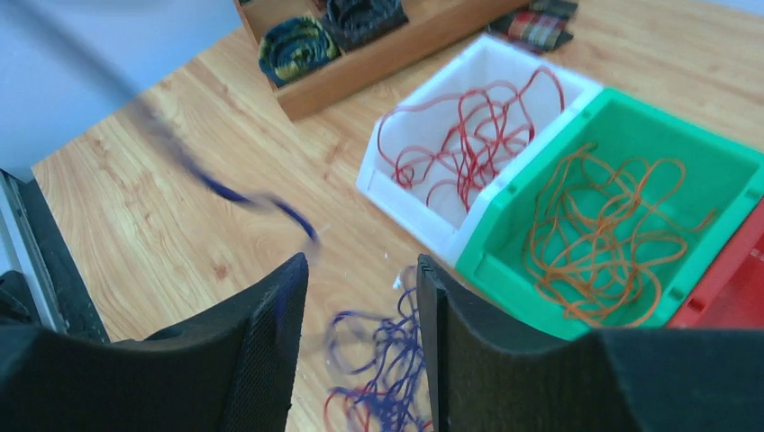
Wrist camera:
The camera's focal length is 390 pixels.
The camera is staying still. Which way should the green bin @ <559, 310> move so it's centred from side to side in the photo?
Left
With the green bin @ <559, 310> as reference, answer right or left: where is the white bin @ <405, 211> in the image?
Left
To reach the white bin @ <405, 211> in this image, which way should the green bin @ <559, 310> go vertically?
Up
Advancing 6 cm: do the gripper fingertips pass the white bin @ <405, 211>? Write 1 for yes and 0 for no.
0
